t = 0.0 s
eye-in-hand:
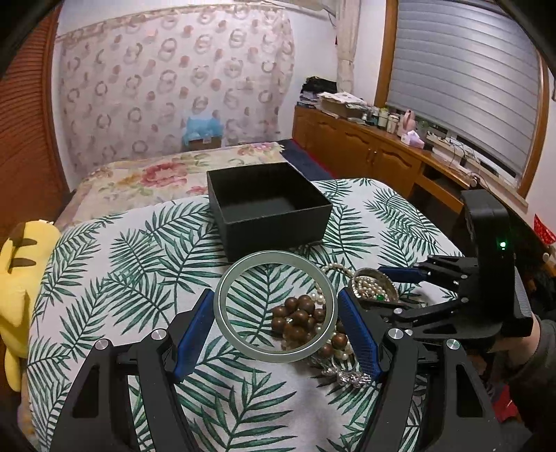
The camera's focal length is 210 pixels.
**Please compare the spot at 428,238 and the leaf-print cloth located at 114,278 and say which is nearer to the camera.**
the leaf-print cloth located at 114,278

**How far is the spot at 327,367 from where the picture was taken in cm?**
about 14.4 centimetres

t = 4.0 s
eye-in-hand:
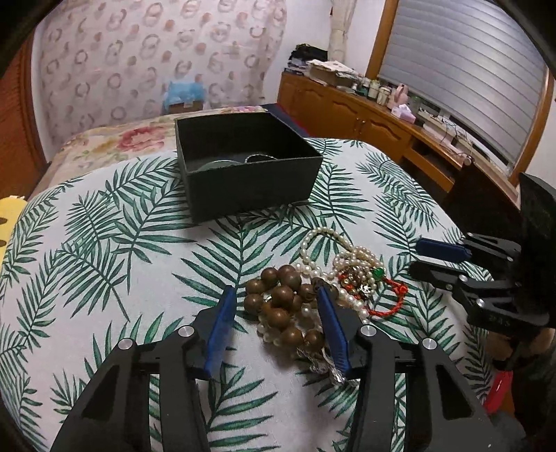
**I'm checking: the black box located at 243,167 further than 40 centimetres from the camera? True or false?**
false

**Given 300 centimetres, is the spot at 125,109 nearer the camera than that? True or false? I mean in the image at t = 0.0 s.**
true

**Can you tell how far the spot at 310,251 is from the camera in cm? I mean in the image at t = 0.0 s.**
about 26.1 centimetres

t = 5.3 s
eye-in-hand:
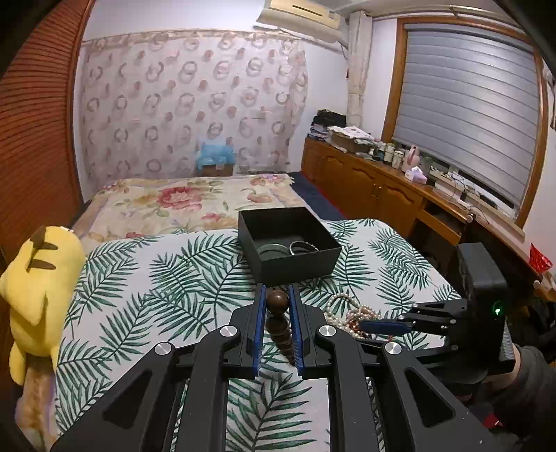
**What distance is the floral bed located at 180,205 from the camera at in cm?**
about 102.8 centimetres

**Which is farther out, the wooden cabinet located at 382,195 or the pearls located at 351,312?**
the wooden cabinet

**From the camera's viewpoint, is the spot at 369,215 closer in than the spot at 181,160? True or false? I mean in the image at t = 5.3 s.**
true

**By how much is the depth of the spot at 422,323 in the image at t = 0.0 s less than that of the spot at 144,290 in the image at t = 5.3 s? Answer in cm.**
12.3 centimetres

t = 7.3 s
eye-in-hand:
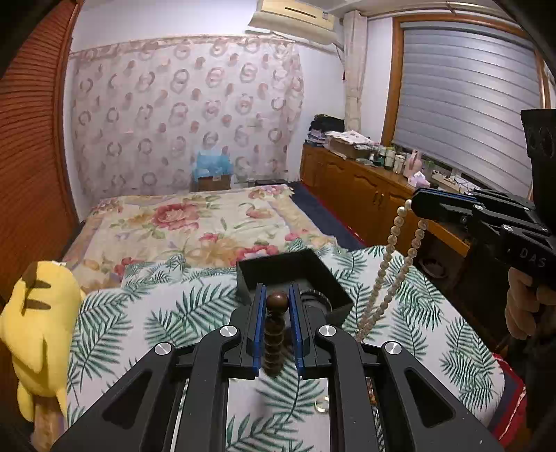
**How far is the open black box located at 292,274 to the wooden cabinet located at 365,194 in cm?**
about 140.9 centimetres

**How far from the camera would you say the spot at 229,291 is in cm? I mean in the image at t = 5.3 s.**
about 28.2 centimetres

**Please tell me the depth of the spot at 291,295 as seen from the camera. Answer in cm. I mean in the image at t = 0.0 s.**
about 21.2 centimetres

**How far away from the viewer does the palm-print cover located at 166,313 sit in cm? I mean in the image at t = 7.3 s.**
about 27.3 centimetres

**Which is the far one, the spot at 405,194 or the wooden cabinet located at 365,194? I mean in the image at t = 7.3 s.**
the wooden cabinet located at 365,194

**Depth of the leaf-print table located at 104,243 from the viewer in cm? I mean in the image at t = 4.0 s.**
about 15.0 centimetres

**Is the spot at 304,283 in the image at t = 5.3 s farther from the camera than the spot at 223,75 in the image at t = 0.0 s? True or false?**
false

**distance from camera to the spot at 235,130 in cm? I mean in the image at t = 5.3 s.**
about 189.7 centimetres

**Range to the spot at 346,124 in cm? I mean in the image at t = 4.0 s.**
about 135.1 centimetres

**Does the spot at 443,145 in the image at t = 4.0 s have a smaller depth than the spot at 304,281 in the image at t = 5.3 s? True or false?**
false

